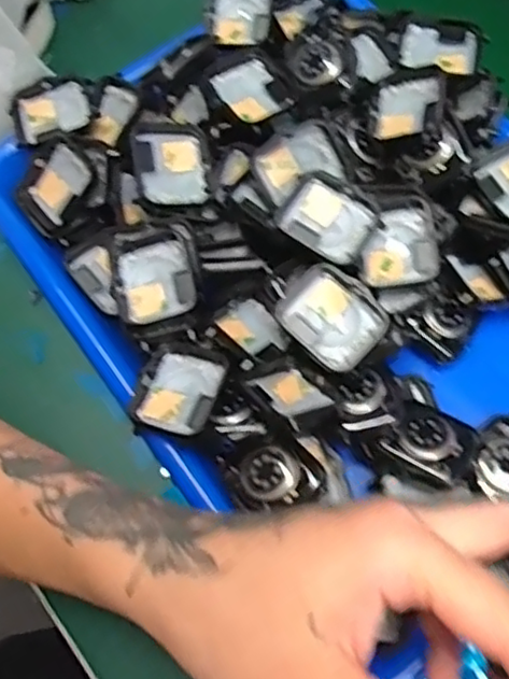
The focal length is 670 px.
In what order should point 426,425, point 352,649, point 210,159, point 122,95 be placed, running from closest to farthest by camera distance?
point 352,649 < point 426,425 < point 210,159 < point 122,95

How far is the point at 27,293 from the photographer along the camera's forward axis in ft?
1.209

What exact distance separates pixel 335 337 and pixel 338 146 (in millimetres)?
92

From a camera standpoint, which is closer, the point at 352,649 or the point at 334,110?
the point at 352,649

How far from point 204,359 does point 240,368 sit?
0.072 feet

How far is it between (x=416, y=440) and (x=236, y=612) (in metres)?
0.130

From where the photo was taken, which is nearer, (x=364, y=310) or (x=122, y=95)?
(x=364, y=310)

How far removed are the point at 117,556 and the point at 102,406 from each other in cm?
13.2

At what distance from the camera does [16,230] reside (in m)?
0.358

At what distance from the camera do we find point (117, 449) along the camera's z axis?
0.331 m

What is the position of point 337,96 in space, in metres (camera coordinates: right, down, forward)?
(0.042, -0.123, 0.333)

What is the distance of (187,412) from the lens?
301 millimetres

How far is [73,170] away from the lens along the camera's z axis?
349 mm

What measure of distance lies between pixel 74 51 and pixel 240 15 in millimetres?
117

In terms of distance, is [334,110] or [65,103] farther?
[65,103]

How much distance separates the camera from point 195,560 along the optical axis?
0.213 meters

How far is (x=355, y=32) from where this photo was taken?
353 millimetres

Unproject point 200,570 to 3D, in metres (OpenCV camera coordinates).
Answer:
(-0.016, 0.071, 0.210)

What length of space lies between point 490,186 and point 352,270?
88mm

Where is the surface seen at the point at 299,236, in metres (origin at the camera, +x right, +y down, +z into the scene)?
(0.022, -0.049, 0.315)

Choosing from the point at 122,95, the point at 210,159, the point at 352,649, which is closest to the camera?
the point at 352,649

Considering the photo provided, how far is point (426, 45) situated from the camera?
1.135 ft

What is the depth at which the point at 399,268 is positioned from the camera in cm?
31.3
